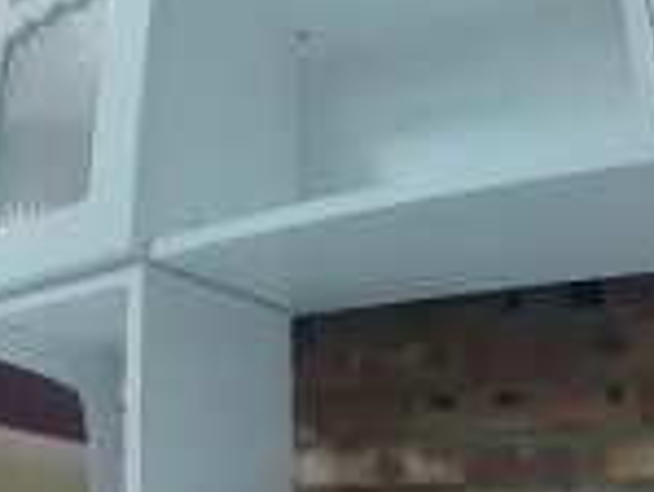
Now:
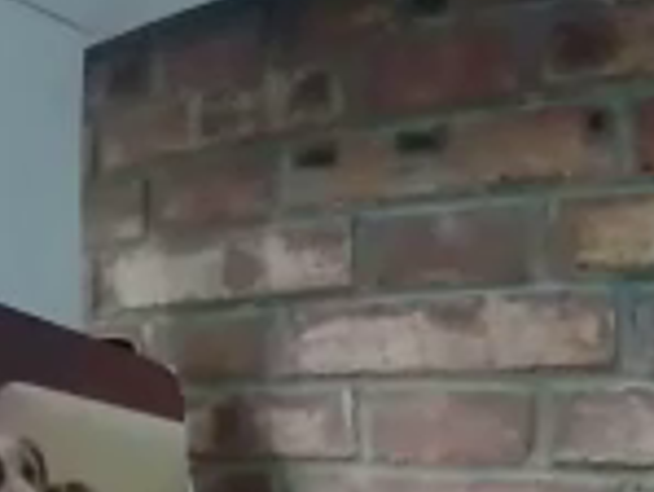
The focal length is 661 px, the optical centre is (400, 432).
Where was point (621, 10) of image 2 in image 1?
[630, 322]
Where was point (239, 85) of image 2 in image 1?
[387, 346]
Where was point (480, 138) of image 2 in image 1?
[545, 398]
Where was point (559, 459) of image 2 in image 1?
out of view
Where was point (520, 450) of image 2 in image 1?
out of view
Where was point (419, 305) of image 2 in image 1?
out of view
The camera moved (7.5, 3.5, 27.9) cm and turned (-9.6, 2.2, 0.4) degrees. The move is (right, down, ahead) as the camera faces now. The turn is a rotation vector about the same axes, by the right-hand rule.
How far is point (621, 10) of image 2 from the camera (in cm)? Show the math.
Match in image 1: (630, 322)
Lens distortion: too large to triangulate
Estimated depth ≈ 35.7 cm
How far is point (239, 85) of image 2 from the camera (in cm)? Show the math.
Match in image 1: (387, 346)
Lens distortion: too large to triangulate
Estimated depth ≈ 45.9 cm
